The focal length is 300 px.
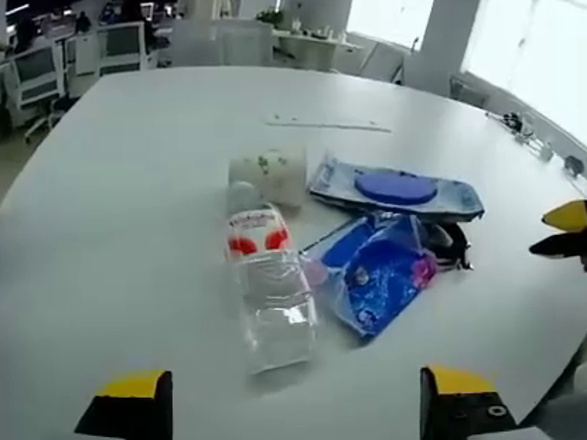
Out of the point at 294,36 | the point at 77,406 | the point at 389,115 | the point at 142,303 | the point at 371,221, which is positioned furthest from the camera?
the point at 294,36

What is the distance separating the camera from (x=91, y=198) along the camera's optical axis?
0.31m

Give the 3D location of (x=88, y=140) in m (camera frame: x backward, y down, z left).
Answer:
(-0.421, -0.146, 0.358)

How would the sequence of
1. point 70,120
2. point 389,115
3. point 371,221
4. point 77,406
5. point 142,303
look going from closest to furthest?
point 77,406, point 142,303, point 371,221, point 70,120, point 389,115

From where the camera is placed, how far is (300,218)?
332 millimetres

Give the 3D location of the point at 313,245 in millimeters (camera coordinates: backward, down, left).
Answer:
(-299, 25, -20)

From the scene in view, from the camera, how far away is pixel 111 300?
8.32 inches

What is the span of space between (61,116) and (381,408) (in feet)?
10.83

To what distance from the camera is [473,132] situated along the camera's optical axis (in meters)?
0.87

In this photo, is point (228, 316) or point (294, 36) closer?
point (228, 316)

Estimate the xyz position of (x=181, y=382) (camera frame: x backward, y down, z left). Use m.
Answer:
(-0.174, 0.111, 0.078)

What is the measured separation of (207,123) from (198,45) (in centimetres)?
78.8

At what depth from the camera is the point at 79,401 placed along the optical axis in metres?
0.14

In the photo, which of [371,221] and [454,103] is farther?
[454,103]

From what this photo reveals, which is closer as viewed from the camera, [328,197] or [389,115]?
[328,197]

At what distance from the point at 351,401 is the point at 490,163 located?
0.72 metres

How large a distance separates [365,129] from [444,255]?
0.38 metres

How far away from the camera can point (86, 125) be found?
0.47m

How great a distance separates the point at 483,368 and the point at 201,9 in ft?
9.61

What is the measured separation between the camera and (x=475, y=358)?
0.710 ft

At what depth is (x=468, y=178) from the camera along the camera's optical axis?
524 mm

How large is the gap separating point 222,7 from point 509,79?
2.68 meters

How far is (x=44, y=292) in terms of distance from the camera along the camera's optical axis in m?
0.20
